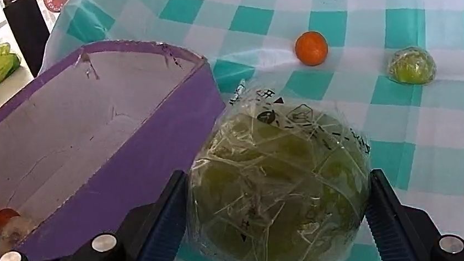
If a ripple spread out evenly in all directions from the camera, which object would it pass first, the small round orange fruit located at 309,47 or the green fruit located at 279,178?

the green fruit

A robot ignoring depth compares the image sizes of the green fruit located at 279,178 and the small round orange fruit located at 309,47. Would it underestimate or overestimate the true size of the small round orange fruit located at 309,47 relative to the green fruit located at 279,178?

underestimate

Which vertical edge of the frame is not the closest one to the small round orange fruit located at 309,47, left or right?

left

